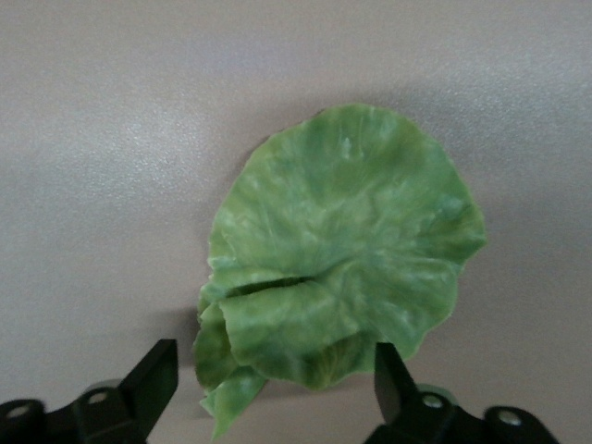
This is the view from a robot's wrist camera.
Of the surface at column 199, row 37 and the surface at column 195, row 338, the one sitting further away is the surface at column 195, row 338.
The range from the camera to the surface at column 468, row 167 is 14.3 centimetres.
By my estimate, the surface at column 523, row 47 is 13.3 centimetres from the camera.
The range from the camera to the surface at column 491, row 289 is 15.4 centimetres.
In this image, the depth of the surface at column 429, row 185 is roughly 14.0 centimetres.
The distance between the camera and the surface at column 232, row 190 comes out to 13.5 centimetres.
